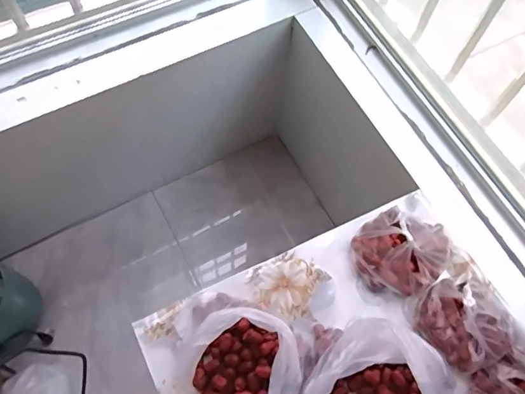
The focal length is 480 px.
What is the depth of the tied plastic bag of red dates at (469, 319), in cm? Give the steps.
Edge pixels: (432, 284), (492, 364)
Real size ≈ 16.0 cm
Size in the image = √((492 − 432)² + (364 − 284)²) = 100 px
Depth = focal length × real size / size in the image = 480 × 16.0 / 100 = 76.8 cm
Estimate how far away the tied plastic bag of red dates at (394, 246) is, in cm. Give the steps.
Edge pixels: (351, 247), (450, 247)
Real size ≈ 17.2 cm
Size in the image = 450 − 351 = 99 px
Depth = focal length × real size / size in the image = 480 × 17.2 / 99 = 83.4 cm
